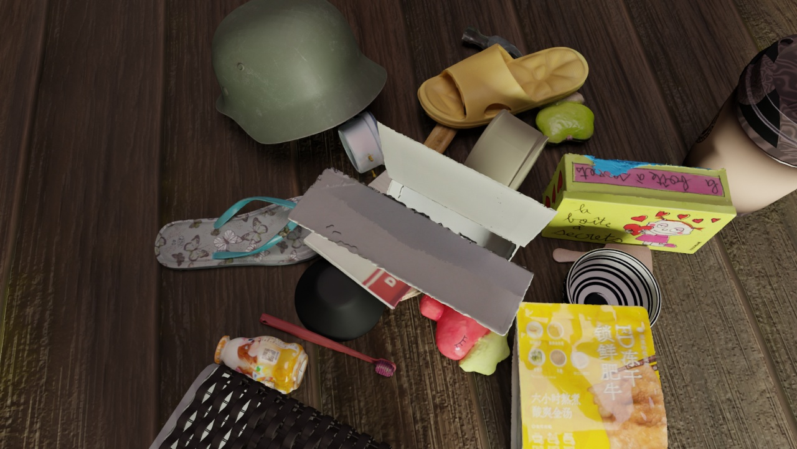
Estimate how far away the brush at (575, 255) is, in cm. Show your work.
Edges: (553, 250), (653, 260)
Actual size parallel to the image plane: about 14.1 cm
Size in the image = sqrt((653 - 553)^2 + (260 - 250)^2) = 100 px
Focal length: about 570 px
Distance = focal length * actual size / size in the image = 570 * 14.1 / 100 = 80.4 cm
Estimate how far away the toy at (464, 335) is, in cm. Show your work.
Edges: (419, 308), (509, 354)
Actual size parallel to the image plane: about 13.2 cm
Size in the image = sqrt((509 - 419)^2 + (354 - 308)^2) = 101 px
Distance = focal length * actual size / size in the image = 570 * 13.2 / 101 = 74.5 cm
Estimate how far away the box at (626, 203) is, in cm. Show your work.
Edges: (542, 195), (735, 216)
Actual size parallel to the image plane: about 26.7 cm
Size in the image = sqrt((735 - 542)^2 + (216 - 195)^2) = 194 px
Distance = focal length * actual size / size in the image = 570 * 26.7 / 194 = 78.4 cm
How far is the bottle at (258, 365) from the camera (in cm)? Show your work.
Edges: (221, 338), (303, 376)
Actual size parallel to the image plane: about 11.3 cm
Size in the image = sqrt((303 - 221)^2 + (376 - 338)^2) = 90 px
Distance = focal length * actual size / size in the image = 570 * 11.3 / 90 = 71.6 cm
